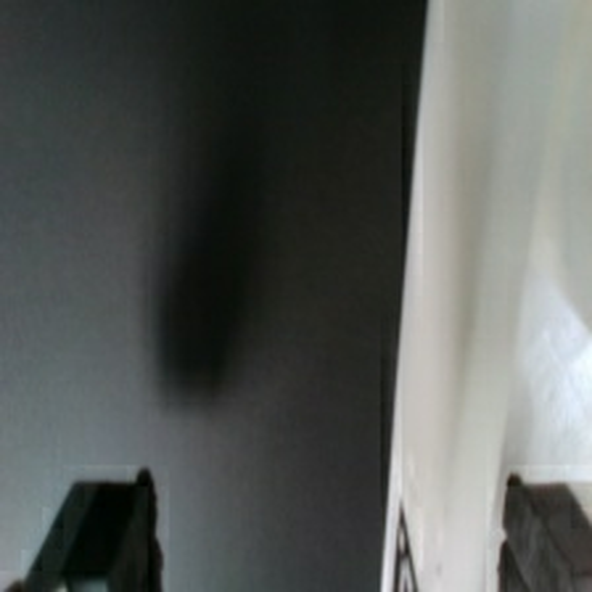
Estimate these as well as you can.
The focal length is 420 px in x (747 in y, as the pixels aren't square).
The surface at 421,241 lies at roughly 7.6 cm from the camera.
The depth of the surface at 122,453 is 9.4 cm.
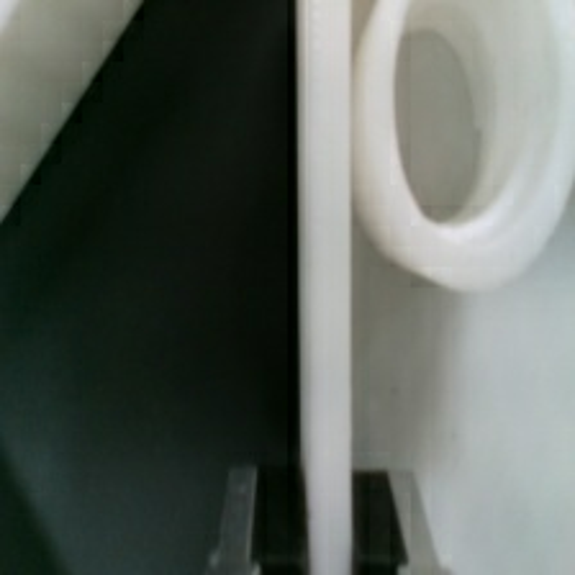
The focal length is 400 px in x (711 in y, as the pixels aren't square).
The surface at 404,150 lies at roughly 8.0 cm from the camera.
The depth of the surface at 432,245 is 6.4 cm.
